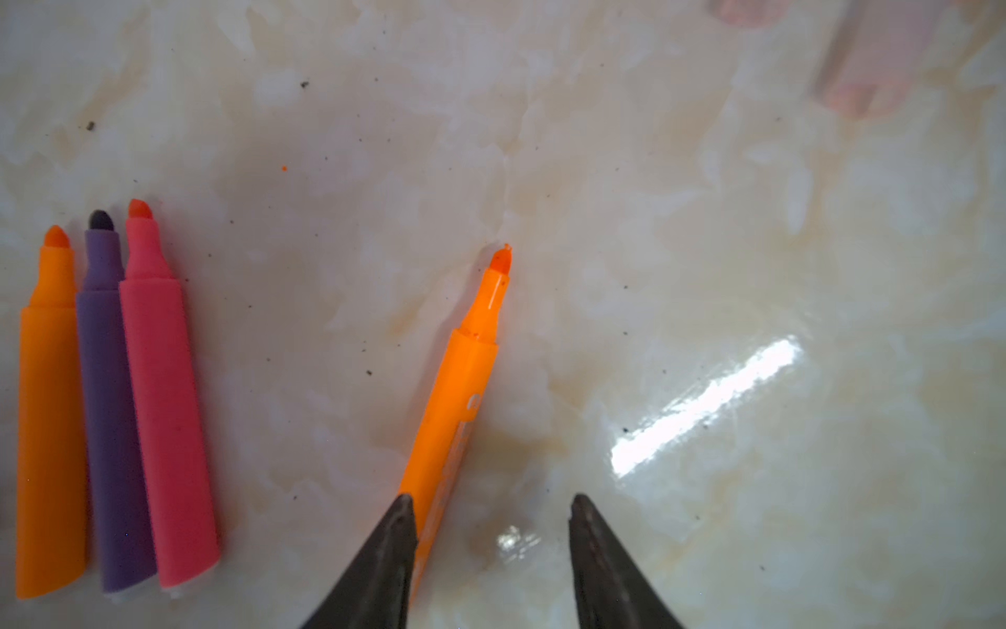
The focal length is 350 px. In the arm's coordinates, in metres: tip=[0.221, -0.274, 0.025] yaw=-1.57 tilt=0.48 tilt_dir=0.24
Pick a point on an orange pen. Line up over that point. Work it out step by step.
Orange pen: pixel (466, 365)
Where the gripper would land: (494, 480)
Offset right in the image ≈ -0.007 m
Offset up in the image ≈ 0.037 m
Image right, in the arm's axes = (cos(yaw), sin(yaw)) = (cos(-1.57), sin(-1.57)) = (0.001, -1.000)
Image up, in the arm's axes = (-sin(yaw), cos(yaw)) = (1.000, 0.001)
Move = offset right × image right + offset up × image up = -0.007 × (0.001, -1.000) + 0.037 × (1.000, 0.001) = (0.037, 0.007) m
Goal = tip + move = (0.221, -0.274) + (0.037, 0.007) = (0.258, -0.267) m
Length of the move = √(0.037² + 0.007²) = 0.038 m
Lined up to begin with (within 0.02 m)? 0.038 ≥ 0.02, so no
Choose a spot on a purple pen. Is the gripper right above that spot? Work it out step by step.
Purple pen: pixel (117, 486)
Where the gripper would land: (494, 480)
Offset right in the image ≈ -0.124 m
Offset up in the image ≈ -0.002 m
Image right, in the arm's axes = (cos(yaw), sin(yaw)) = (cos(-1.57), sin(-1.57)) = (0.001, -1.000)
Image up, in the arm's axes = (-sin(yaw), cos(yaw)) = (1.000, 0.001)
Move = offset right × image right + offset up × image up = -0.124 × (0.001, -1.000) + (-0.002) × (1.000, 0.001) = (-0.002, 0.124) m
Goal = tip + move = (0.221, -0.274) + (-0.002, 0.124) = (0.219, -0.150) m
Length of the move = √((-0.002)² + 0.124²) = 0.124 m
Lined up (within 0.02 m)? 0.124 ≥ 0.02, so no
